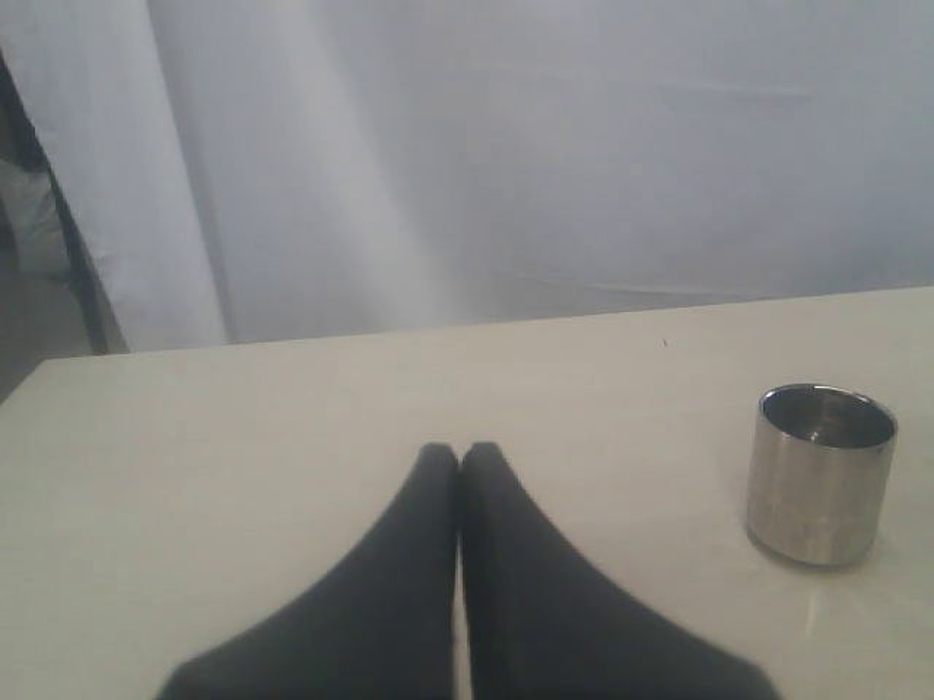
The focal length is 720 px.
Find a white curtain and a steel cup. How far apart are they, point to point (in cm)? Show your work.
White curtain: at (510, 145), depth ≈ 82.8 cm
Steel cup: at (822, 474), depth ≈ 36.3 cm
Offset in the image plane ≈ 30.5 cm
Depth offset = 82.8 - 36.3 = 46.5 cm
Distance = sqrt(offset in the image plane^2 + depth offset^2) = sqrt(30.5^2 + 46.5^2) = 55.6 cm
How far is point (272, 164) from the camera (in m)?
0.810
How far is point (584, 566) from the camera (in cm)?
7.7
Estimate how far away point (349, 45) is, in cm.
76.8
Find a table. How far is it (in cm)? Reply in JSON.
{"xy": [292, 423], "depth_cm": 57.3}
